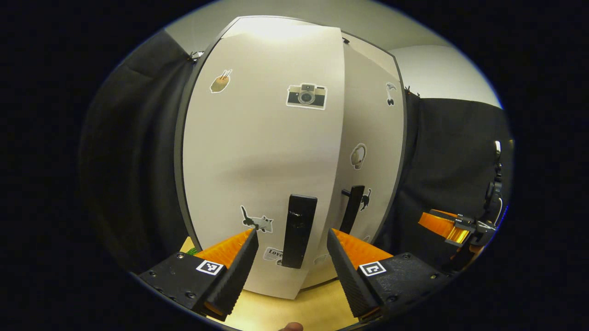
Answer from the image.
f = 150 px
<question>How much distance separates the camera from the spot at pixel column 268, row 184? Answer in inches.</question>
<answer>6.3 inches or so.</answer>
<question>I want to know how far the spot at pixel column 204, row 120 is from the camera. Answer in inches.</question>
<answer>6.2 inches, roughly.</answer>
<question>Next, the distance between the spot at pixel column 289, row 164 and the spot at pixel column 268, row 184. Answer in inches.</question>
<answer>The distance is about 1.4 inches.</answer>
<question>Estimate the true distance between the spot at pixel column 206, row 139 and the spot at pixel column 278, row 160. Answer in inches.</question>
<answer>4.0 inches</answer>
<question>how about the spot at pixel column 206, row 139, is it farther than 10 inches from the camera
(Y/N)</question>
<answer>N</answer>
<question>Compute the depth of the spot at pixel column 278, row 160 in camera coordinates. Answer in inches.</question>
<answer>I'd estimate 6.0 inches.</answer>
